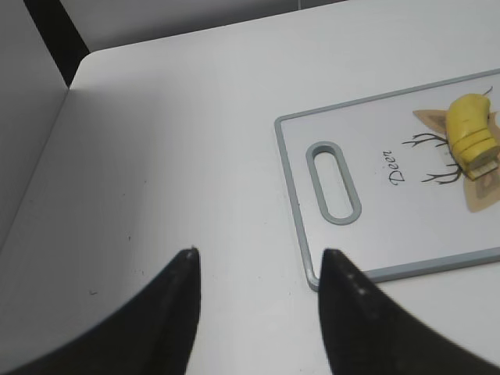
Operator: How far must the end effector move forward until its tips are level with the cutting board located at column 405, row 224?
A. 218mm
B. 98mm
C. 146mm
D. 325mm
Robot: A. 218mm
Operator: How far apart sideways are the gripper tips and the cutting board, and in what direction?
A. 137mm left
B. 137mm right
Robot: B. 137mm right
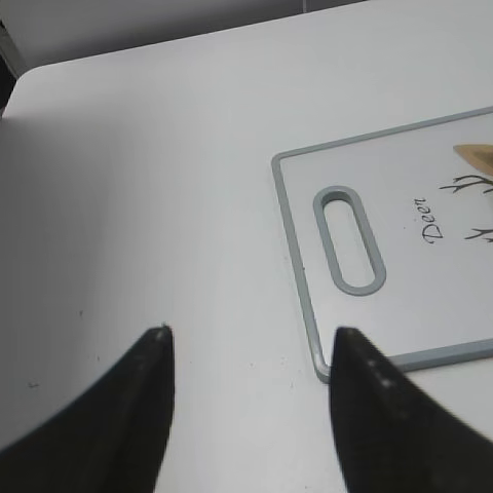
Operator: How far must the end effector move forward until its tips are level with the cutting board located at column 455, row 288?
A. 221mm
B. 332mm
Robot: A. 221mm
Operator: How far apart sideways are the gripper tips and the cutting board, and in what direction?
A. 146mm right
B. 146mm left
Robot: A. 146mm right
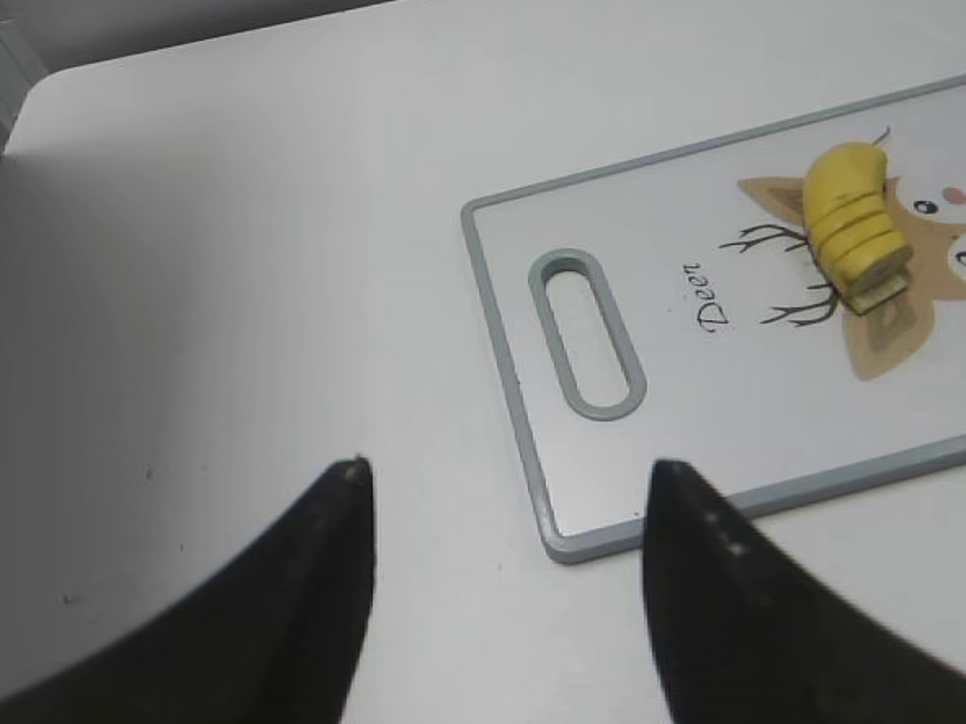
Operator: How far must the end effector move forward until its tips are level with the cutting board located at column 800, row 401?
A. 953mm
B. 227mm
C. 1951mm
D. 465mm
Robot: B. 227mm
Operator: How far apart sideways are the gripper tips and the cutting board, and in what direction?
A. 135mm right
B. 135mm left
Robot: A. 135mm right
